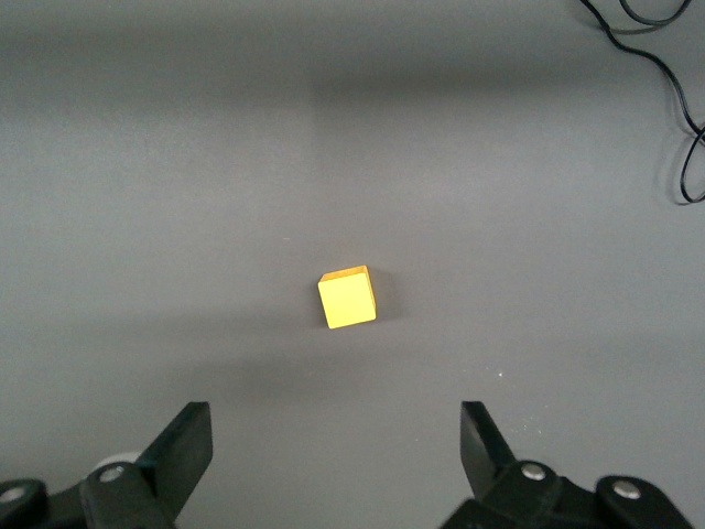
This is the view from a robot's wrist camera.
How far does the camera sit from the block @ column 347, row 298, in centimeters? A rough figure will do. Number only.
43

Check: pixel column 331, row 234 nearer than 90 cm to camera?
Yes.

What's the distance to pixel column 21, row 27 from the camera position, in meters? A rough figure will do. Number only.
0.45

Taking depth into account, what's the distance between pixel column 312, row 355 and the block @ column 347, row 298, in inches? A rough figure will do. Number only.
4

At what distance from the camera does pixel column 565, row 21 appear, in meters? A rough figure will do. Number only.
0.44

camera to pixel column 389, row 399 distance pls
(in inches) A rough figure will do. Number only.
20

